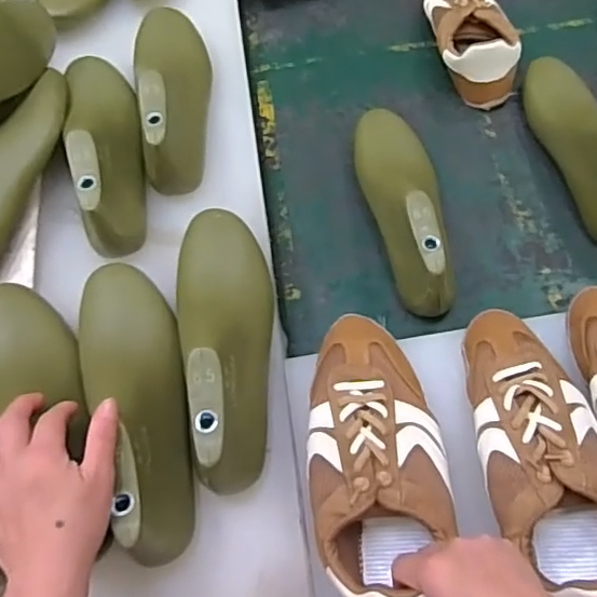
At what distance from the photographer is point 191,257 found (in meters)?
0.585

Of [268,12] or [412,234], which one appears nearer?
[412,234]

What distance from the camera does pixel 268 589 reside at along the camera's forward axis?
19.78 inches

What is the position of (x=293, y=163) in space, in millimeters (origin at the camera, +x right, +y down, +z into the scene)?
(-2, -162, 737)

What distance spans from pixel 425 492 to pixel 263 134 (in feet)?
1.522

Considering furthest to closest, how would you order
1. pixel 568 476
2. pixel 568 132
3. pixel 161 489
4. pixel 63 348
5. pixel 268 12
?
pixel 268 12 > pixel 568 132 > pixel 63 348 > pixel 161 489 > pixel 568 476

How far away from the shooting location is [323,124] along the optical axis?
29.77 inches

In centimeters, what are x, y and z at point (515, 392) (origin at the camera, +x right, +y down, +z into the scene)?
(17.4, 7.2, 49.2)

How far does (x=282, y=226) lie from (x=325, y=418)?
0.265 m

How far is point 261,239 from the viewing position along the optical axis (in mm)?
641

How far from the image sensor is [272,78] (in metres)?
0.795

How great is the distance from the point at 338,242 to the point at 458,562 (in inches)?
14.39

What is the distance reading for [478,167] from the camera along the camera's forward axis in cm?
71.0

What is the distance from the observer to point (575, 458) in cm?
45.1

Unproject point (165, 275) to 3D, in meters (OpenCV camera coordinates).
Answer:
(-0.121, -0.025, 0.610)

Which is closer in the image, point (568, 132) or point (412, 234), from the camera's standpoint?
point (412, 234)

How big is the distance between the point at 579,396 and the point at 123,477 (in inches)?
13.68

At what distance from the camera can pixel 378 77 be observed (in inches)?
30.80

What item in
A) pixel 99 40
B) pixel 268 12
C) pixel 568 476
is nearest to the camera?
pixel 568 476

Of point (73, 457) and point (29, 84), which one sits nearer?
point (73, 457)

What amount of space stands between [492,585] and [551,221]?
41.0 centimetres

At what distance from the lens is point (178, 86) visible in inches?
25.53

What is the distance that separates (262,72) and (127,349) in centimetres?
42.2
